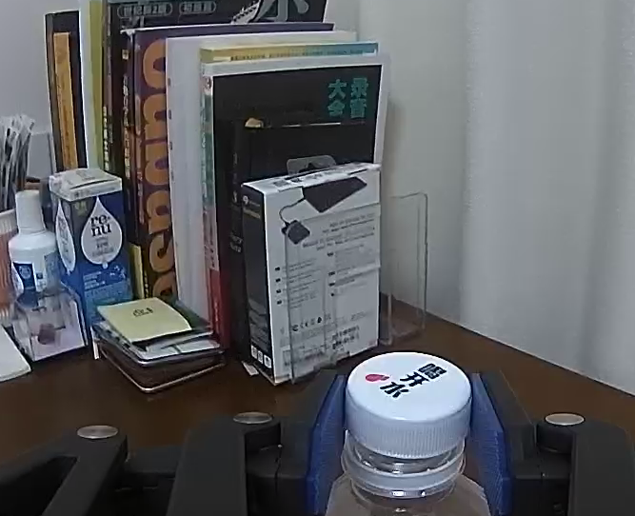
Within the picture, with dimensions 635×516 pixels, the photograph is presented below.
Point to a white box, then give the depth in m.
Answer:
(310, 273), 0.510 m

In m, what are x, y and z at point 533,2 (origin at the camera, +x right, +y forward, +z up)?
(0.163, 0.504, 0.197)

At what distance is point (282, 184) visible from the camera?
1.597 feet

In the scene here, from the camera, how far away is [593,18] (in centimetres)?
47.6

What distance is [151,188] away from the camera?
0.575 m

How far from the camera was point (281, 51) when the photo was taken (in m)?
0.541

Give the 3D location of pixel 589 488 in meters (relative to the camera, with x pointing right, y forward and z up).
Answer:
(0.032, 0.077, -0.028)

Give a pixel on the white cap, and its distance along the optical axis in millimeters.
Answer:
(409,398), 138 millimeters

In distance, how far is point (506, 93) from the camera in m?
0.536

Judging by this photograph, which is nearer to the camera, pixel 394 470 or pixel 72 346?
pixel 394 470

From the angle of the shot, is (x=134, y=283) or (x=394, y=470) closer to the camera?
(x=394, y=470)

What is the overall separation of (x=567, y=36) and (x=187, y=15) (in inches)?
12.15

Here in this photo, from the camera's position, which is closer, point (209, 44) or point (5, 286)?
point (209, 44)

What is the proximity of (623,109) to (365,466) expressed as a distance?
0.405 m

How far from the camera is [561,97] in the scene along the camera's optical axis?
0.514 m

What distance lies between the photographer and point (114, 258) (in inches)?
23.08

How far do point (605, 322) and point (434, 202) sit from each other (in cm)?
18.8

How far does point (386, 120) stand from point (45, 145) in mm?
344

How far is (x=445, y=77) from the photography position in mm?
588
